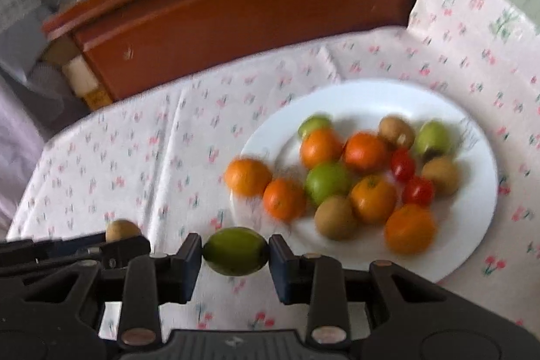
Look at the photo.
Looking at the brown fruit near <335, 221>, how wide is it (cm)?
Approximately 2.5 centimeters.
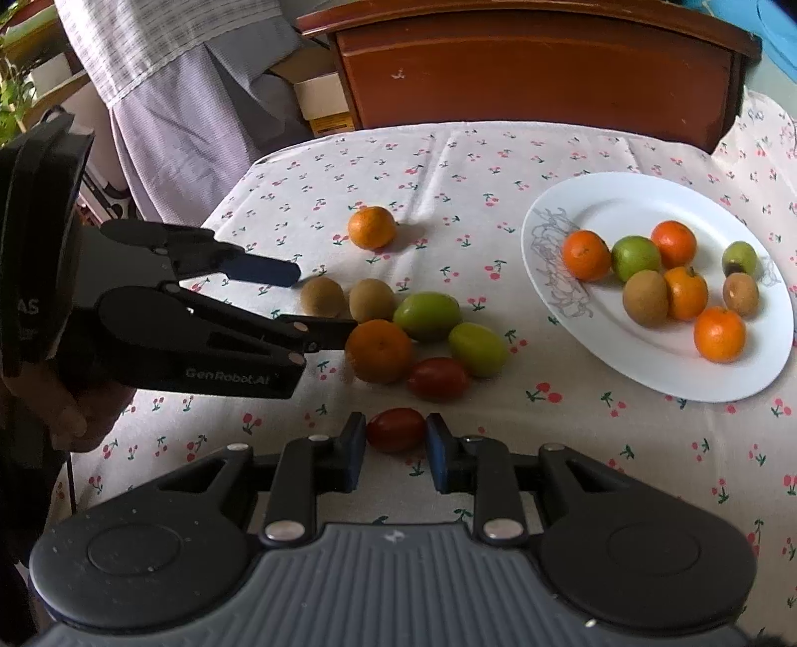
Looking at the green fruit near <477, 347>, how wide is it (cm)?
Approximately 2.1 centimeters.
